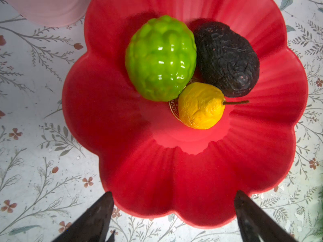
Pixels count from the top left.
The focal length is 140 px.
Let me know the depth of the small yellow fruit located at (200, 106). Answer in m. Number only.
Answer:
0.135
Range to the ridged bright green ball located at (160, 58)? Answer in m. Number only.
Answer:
0.108
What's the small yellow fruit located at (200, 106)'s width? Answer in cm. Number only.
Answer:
5.0
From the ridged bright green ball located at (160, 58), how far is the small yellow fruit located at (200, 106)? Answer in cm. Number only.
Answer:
5.6
